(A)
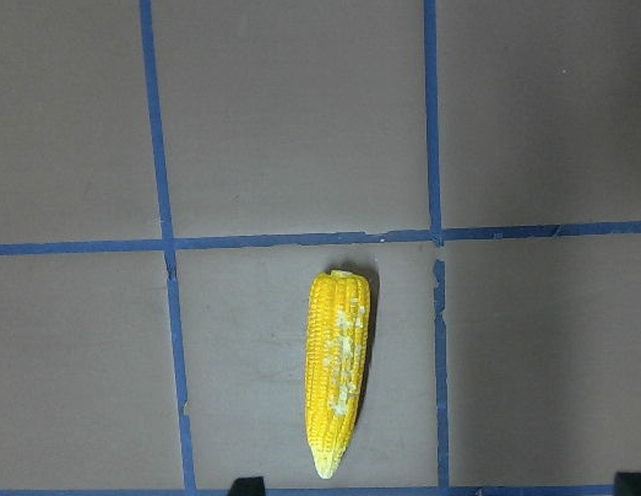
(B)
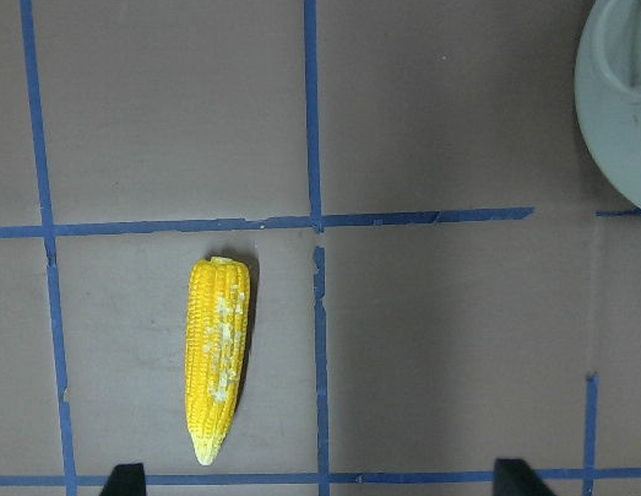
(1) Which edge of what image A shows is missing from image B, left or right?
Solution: Left.
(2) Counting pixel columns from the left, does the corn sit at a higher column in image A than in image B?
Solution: Yes.
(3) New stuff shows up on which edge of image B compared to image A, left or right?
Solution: Right.
